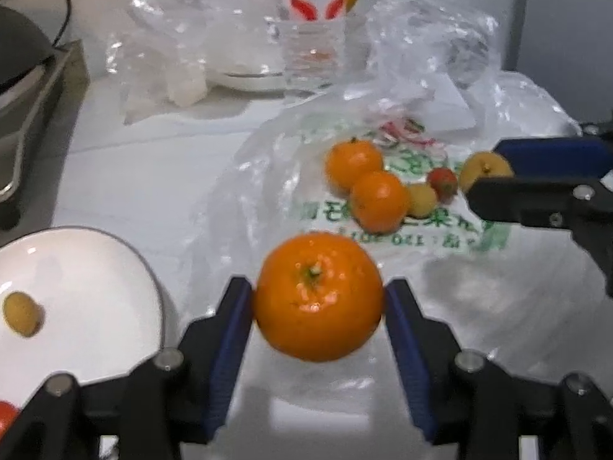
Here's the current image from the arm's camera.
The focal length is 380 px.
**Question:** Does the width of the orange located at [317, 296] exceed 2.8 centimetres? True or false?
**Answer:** True

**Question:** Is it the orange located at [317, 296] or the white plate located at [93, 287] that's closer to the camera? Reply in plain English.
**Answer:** Checking the orange located at [317, 296] against the white plate located at [93, 287], the one with less depth is the orange.

